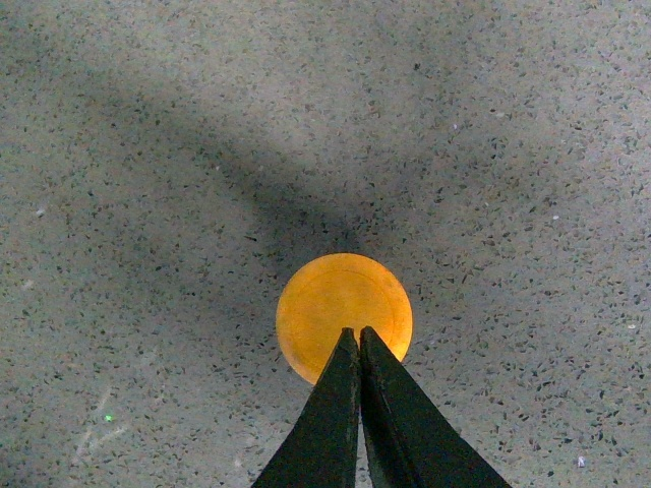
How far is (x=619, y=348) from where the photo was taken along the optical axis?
0.521ft

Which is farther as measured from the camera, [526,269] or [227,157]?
[227,157]

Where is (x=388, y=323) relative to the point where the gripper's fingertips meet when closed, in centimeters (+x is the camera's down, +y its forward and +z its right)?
(-0.3, 0.3, 0.8)

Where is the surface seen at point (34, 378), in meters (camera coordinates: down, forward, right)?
(0.060, 0.185, -0.134)

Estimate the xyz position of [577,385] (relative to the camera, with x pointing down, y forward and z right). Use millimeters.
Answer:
(54, 159, 100)

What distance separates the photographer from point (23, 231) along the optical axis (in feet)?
0.64

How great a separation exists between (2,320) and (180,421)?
0.10 m

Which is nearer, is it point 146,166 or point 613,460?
point 613,460

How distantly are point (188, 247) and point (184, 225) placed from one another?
0.035 feet

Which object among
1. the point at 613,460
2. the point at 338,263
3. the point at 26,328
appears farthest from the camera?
the point at 26,328

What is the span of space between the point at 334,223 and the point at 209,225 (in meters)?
0.06

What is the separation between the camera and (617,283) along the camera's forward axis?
0.534ft

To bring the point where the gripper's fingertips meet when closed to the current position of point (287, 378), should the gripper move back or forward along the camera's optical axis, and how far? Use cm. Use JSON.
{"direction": "forward", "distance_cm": 7.2}

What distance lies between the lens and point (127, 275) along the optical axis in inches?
7.35

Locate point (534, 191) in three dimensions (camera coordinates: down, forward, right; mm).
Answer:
(-24, 172, 89)

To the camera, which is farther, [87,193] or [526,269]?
[87,193]

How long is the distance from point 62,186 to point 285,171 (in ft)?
0.36

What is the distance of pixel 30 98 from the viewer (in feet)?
0.67

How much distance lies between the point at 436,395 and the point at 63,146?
0.21 m

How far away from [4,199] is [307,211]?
0.15 m

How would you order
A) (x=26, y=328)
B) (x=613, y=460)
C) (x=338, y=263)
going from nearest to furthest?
(x=338, y=263), (x=613, y=460), (x=26, y=328)

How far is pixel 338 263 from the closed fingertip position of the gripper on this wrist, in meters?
0.02

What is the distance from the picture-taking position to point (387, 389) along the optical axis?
7.6cm

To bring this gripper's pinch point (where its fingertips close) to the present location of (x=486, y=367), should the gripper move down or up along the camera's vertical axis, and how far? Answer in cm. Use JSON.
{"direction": "down", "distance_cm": 2.6}

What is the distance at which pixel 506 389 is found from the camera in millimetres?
162

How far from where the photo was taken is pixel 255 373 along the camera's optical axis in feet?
0.57

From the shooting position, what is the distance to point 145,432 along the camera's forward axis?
17.6cm
